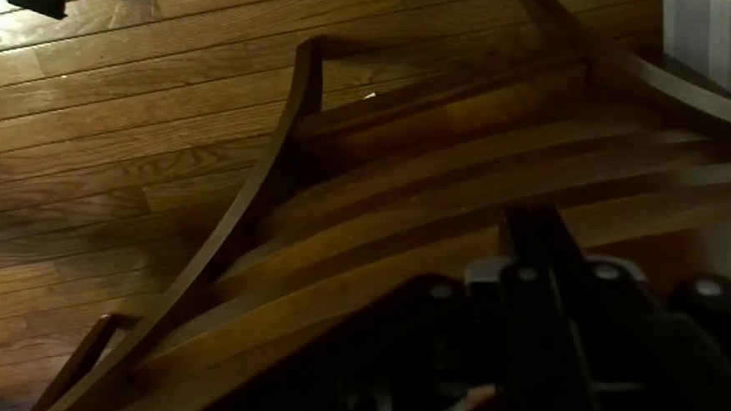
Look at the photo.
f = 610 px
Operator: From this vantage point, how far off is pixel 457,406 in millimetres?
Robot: Close to 123 millimetres.
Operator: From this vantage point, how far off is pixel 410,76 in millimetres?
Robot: Close to 1101 millimetres.
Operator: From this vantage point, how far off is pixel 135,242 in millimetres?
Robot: Close to 1283 millimetres.
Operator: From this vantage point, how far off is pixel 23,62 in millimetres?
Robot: Close to 1113 millimetres.
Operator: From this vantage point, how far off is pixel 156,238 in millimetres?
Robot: Close to 1278 millimetres.
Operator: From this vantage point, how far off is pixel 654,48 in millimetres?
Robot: Close to 1061 millimetres.
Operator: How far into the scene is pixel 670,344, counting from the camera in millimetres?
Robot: Its depth is about 93 millimetres.
